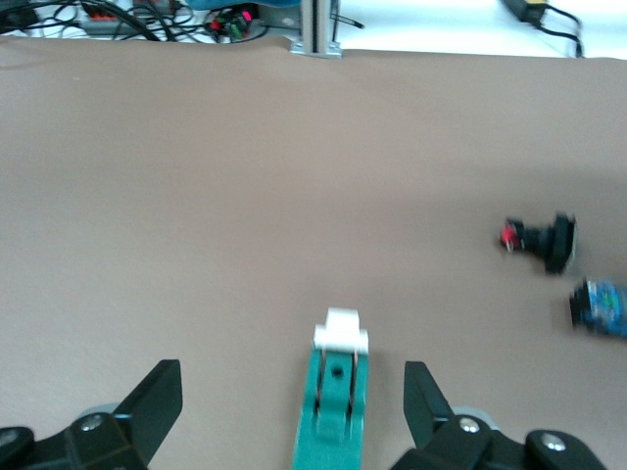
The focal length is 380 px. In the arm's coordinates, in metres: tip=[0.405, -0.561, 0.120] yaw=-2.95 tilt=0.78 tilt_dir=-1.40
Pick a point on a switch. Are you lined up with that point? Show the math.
Switch: at (333, 412)
Spot straight below the gripper: (300, 435)
Error right in the image ≈ 0.021 m
Error up in the image ≈ 0.012 m
Image right, in the arm's axes = (cos(yaw), sin(yaw)) = (cos(-2.95), sin(-2.95)) = (-0.982, -0.190)
Image up, in the arm's axes = (-sin(yaw), cos(yaw)) = (0.190, -0.982)
Move = error right × image right + error up × image up = 0.021 × (-0.982, -0.190) + 0.012 × (0.190, -0.982) = (-0.018, -0.016) m
New position = tip + move = (0.405, -0.561) + (-0.018, -0.016) = (0.387, -0.577) m
Distance to move = √((-0.018)² + (-0.016)²) = 0.024 m
Lined up (within 0.02 m)? 0.024 ≥ 0.02, so no
